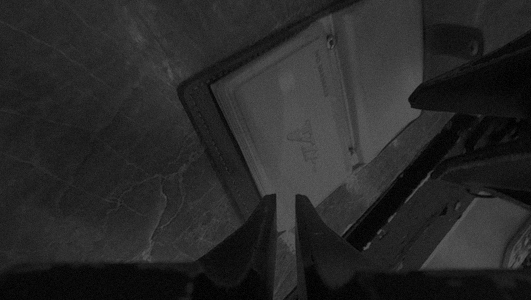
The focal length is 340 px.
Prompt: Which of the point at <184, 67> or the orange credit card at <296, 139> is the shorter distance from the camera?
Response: The nearer one is the point at <184, 67>.

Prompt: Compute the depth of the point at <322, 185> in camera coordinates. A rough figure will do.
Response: About 198 mm.

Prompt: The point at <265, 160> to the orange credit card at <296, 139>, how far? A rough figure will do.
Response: It's about 20 mm.

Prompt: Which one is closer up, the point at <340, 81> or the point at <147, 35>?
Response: The point at <147, 35> is in front.

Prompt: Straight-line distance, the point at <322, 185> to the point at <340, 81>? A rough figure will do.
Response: Estimated: 60 mm.

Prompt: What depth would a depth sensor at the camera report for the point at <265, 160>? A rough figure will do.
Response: Approximately 167 mm.

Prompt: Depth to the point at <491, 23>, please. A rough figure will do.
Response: Close to 274 mm.

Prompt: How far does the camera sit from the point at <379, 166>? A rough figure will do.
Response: 245 mm.

